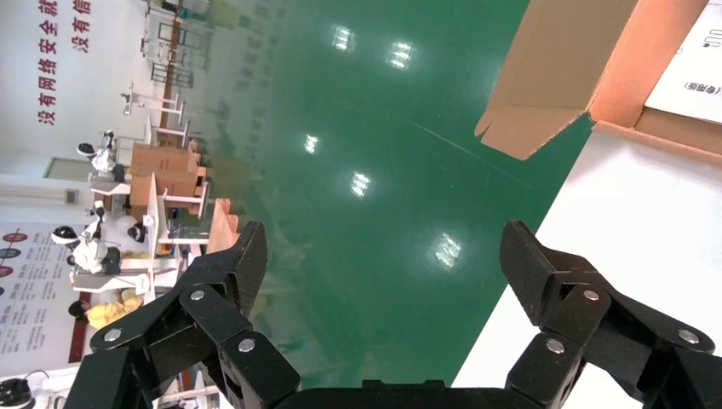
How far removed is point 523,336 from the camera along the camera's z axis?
332 mm

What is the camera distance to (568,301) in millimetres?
100

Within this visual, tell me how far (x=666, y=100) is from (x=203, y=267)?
0.31 metres

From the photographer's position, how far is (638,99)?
0.26 meters

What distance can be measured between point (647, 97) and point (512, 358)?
23.9cm

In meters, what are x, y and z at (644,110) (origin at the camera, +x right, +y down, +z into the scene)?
(0.204, -0.071, 0.265)

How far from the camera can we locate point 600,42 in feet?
0.81

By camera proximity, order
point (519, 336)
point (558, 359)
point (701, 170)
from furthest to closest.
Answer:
point (519, 336)
point (701, 170)
point (558, 359)

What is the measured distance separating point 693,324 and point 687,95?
0.494 ft

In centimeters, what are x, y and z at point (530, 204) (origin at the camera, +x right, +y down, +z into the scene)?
(16.1, -0.5, 35.5)

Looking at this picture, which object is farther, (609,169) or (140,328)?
(609,169)

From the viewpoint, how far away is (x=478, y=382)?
36.7 centimetres

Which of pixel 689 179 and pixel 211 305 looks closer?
pixel 211 305

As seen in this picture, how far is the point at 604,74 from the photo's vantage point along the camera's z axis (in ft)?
0.78

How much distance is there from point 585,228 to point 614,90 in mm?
108

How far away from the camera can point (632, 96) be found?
10.01 inches

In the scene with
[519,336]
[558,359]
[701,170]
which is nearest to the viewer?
[558,359]

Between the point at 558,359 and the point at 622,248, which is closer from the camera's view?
the point at 558,359

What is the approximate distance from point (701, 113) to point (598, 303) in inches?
8.93

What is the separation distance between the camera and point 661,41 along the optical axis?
0.790 ft

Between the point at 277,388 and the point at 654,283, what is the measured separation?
11.32 inches

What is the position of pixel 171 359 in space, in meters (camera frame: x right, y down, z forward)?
(-0.052, 0.041, 0.100)

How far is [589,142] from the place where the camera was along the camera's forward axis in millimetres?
295
